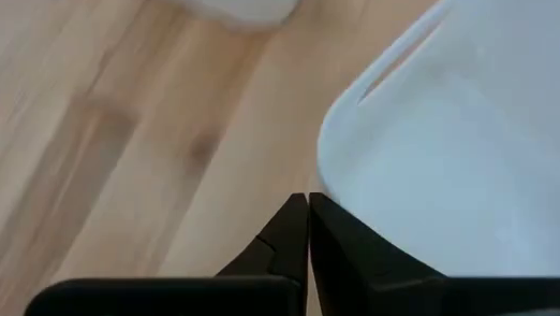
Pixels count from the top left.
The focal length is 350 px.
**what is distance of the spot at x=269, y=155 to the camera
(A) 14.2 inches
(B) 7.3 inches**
(B) 7.3 inches

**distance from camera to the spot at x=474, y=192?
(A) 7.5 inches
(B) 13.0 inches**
(A) 7.5 inches

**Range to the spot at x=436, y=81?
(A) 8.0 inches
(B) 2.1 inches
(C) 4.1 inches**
(A) 8.0 inches

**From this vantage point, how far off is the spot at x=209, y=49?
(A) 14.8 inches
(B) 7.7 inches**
(B) 7.7 inches

